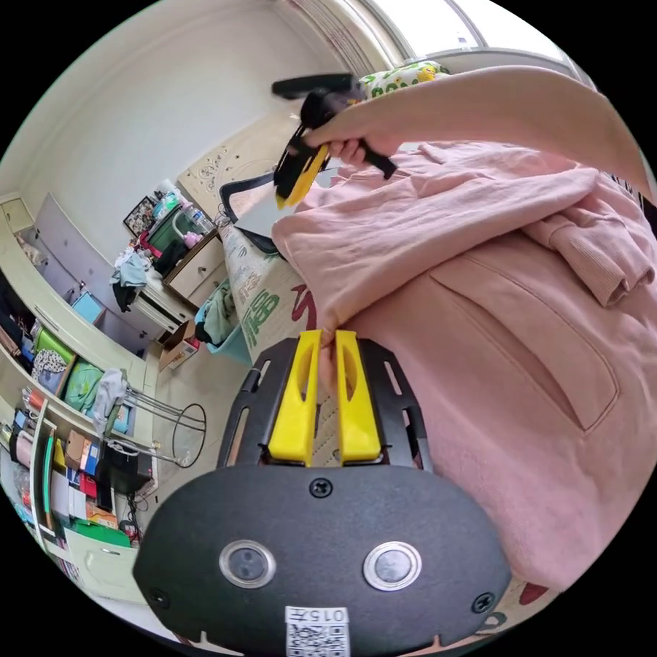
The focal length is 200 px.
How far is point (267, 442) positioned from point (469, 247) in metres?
0.247

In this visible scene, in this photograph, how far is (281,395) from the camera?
8.1 cm

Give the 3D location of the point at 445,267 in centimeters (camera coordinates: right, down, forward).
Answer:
(12.8, -6.6, 19.8)

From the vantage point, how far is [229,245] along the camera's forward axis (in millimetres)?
1066

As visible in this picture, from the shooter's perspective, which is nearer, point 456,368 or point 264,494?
point 264,494

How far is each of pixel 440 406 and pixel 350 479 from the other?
145 millimetres

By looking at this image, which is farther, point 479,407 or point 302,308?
point 302,308

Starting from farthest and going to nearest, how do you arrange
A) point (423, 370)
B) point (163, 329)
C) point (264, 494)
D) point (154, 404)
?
1. point (163, 329)
2. point (154, 404)
3. point (423, 370)
4. point (264, 494)

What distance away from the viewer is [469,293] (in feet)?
0.551

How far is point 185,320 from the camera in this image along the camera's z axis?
189.5 centimetres

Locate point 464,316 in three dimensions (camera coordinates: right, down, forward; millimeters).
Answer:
(128, -11, 167)

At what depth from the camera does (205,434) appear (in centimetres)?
110.7

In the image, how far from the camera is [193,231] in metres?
1.741

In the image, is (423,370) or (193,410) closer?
(423,370)

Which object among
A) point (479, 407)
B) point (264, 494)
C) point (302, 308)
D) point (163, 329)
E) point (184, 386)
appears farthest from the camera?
point (163, 329)

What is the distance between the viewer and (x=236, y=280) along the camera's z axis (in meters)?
0.680

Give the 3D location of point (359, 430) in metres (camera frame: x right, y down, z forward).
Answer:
(0.011, 0.037, 0.069)

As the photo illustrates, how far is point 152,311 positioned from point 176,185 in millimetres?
1566

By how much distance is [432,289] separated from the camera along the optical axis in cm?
19.8

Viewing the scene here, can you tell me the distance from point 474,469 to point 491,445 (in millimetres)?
24

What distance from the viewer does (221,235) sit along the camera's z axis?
1.471 m

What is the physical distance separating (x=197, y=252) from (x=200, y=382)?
4.033 feet

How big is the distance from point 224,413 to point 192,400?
0.507 metres
